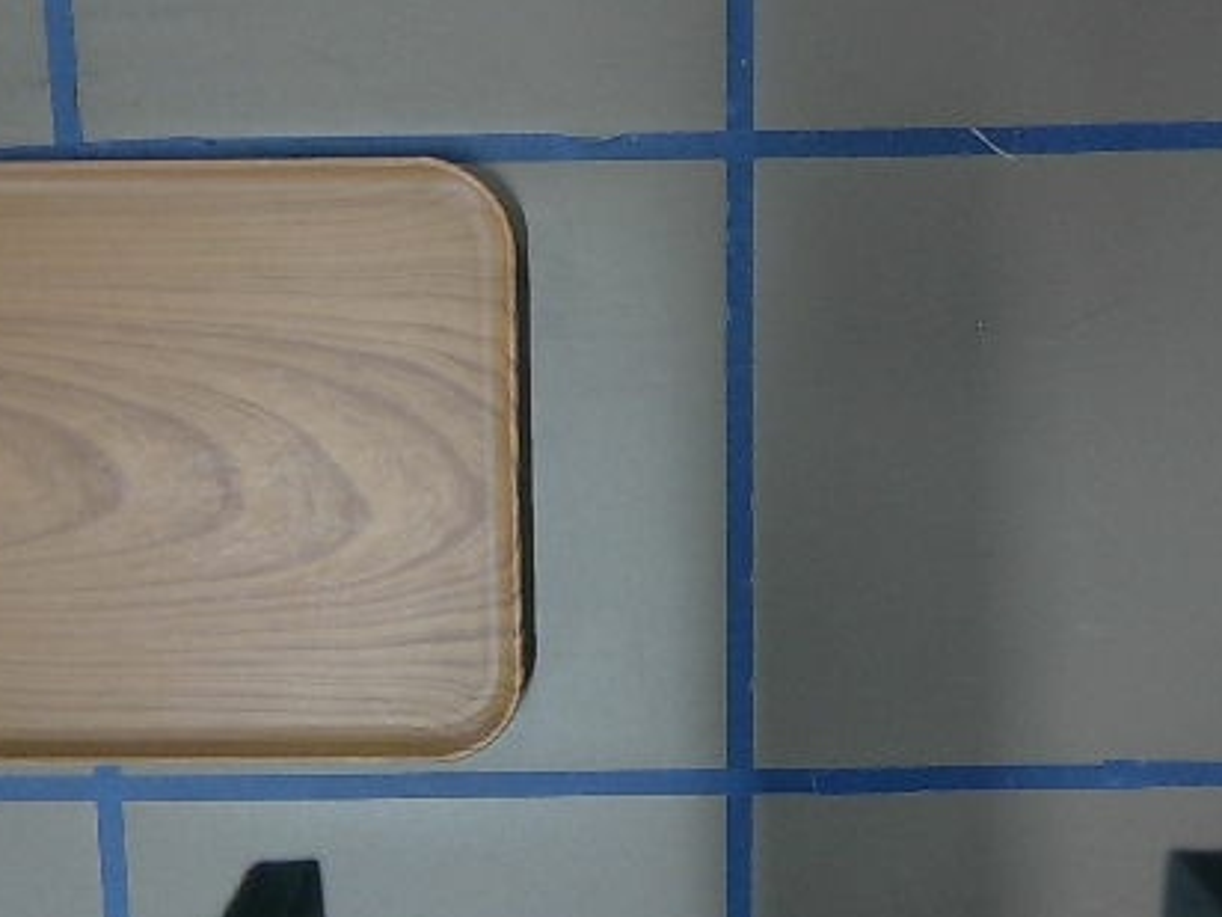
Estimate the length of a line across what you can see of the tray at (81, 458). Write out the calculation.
True size ≈ 22.4 cm
Opposite edges: (97, 164), (97, 758)
Size in pixels = 758 - 164 = 594 px
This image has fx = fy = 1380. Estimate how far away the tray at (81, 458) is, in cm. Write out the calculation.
Distance from the camera = focal length · true size / size in pixels = 1380 · 22.4 / 594 = 52.0 cm
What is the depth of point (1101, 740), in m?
0.53
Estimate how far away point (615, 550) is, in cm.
51.6
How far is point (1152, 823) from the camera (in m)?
0.53
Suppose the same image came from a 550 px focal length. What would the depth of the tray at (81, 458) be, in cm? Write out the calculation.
Distance from the camera = focal length · true size / size in pixels = 550 · 22.4 / 594 = 20.7 cm
